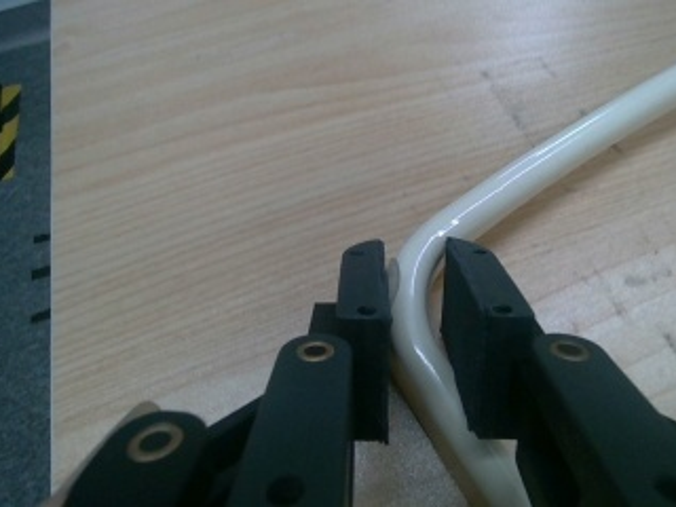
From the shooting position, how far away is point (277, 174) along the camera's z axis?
14.6cm

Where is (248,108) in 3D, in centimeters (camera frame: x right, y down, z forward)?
(-3.1, -5.1, 16.3)

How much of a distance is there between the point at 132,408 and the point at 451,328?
8.0 cm

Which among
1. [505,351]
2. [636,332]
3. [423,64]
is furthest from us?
[423,64]

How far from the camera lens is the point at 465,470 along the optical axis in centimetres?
7.9

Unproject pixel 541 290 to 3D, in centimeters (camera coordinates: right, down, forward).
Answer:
(5.2, 0.9, 11.4)

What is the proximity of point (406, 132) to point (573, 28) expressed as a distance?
7.6cm

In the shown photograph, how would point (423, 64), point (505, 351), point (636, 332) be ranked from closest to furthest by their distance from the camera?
point (505, 351)
point (636, 332)
point (423, 64)

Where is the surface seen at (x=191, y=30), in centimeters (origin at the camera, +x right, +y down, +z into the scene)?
(-5.9, -9.1, 19.0)

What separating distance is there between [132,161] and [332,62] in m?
0.078

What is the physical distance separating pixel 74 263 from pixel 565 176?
14.6 centimetres

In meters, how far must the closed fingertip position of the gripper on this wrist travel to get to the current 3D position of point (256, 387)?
0.045

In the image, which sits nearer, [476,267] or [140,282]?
[476,267]

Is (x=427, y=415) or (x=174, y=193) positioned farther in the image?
(x=174, y=193)

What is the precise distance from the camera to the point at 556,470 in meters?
0.061

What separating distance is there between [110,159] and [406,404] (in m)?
0.129

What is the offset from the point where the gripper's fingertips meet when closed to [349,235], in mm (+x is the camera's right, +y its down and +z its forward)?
(-13, -13, 18)

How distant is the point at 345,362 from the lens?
68 mm

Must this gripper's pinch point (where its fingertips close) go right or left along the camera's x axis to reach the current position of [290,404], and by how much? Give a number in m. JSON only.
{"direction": "left", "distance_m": 0.023}

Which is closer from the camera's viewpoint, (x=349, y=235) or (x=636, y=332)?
(x=636, y=332)

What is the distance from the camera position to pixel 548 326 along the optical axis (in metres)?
0.109

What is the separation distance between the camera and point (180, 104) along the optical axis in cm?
16.8

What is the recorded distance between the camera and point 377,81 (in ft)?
0.525

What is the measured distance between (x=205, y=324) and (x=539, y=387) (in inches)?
3.44

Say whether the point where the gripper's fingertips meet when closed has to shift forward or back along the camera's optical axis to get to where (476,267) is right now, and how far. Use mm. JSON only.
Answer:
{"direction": "back", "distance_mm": 26}

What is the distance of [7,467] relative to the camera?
72.3 centimetres

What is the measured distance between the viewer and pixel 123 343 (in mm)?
125
